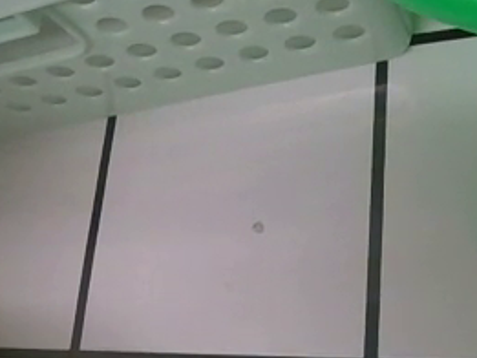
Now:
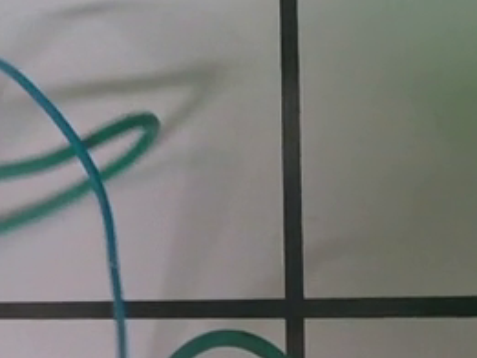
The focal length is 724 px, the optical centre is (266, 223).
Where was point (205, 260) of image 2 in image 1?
[305, 328]
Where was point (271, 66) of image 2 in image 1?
[363, 193]
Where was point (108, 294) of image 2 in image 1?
[228, 350]
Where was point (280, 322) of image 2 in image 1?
out of view
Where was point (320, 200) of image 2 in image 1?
[393, 288]
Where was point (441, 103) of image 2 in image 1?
out of view
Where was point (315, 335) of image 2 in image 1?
out of view
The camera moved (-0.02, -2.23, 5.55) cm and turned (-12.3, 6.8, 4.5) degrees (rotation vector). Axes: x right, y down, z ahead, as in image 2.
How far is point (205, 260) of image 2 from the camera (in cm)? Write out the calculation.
Same point in image 1: (305, 328)
Lens distortion: small
Without the rotation = (305, 328) rotated by (12.3, -6.8, -4.5) degrees = (221, 172)
Parallax in y = 172 - 260 = -88 px
Pixels from centre = 172 - 223 = -51 px
Depth = (focal length * move down - pixels from centre * move ahead) / parallax = (724 * (-2.23) - (-51) * 5.55) / (-88) = (-1614.52 - (-283.05)) / (-88) = -1331.47 / (-88) = 15.1 cm
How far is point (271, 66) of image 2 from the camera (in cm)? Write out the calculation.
Same point in image 1: (363, 193)
Lens distortion: small
Without the rotation = (363, 193) rotated by (12.3, -6.8, -4.5) degrees = (269, 30)
Parallax in y = 30 - 66 = -36 px
Pixels from centre = 30 - 223 = -193 px
Depth = (focal length * move down - pixels from centre * move ahead) / parallax = (724 * (-2.23) - (-193) * 5.55) / (-36) = (-1614.52 - (-1071.15)) / (-36) = -543.37 / (-36) = 15.1 cm
